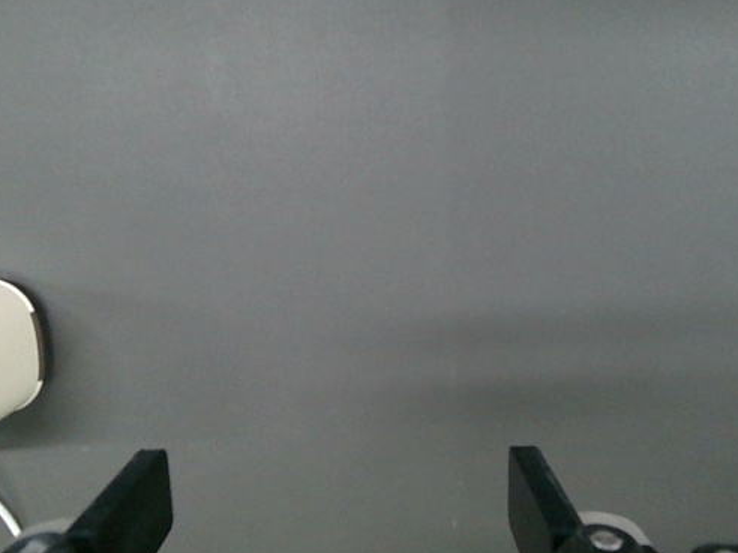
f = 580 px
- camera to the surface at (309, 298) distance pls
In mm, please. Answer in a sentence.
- The estimated depth of the surface at (309, 298) from the camera is 571 mm.
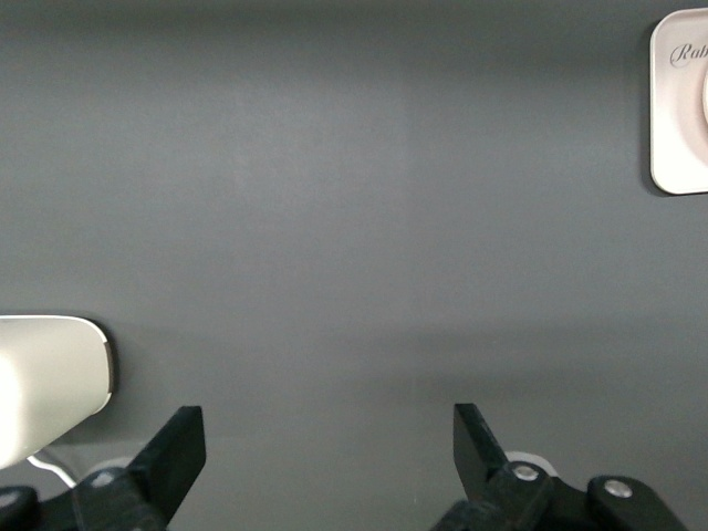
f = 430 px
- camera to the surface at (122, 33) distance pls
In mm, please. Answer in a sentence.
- The estimated depth of the surface at (122, 33) from the camera is 533 mm.
